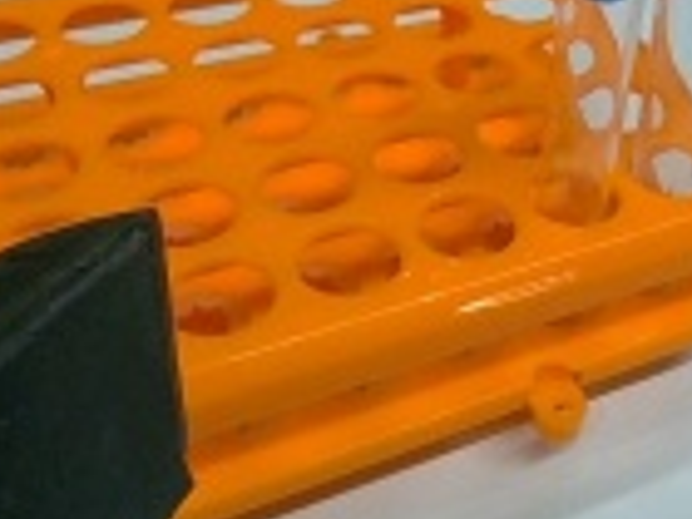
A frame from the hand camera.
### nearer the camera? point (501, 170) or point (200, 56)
point (501, 170)

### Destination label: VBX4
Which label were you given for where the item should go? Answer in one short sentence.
The item should go to VBX4.

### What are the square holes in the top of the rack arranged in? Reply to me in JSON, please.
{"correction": "the holes are round, not square", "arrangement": "rows"}

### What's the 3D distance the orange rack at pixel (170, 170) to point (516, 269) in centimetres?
about 6.8 centimeters

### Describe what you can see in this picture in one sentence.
A dark gripper finger is in front of an orange plastic rack with rows of round holes, and a clear, tube-like object stands in the rack on the right.

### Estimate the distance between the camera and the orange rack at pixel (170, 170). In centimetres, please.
about 21.2 centimeters

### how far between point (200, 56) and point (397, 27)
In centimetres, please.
about 4.3 centimeters

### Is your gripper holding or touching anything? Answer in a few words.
Nothing visibly held.

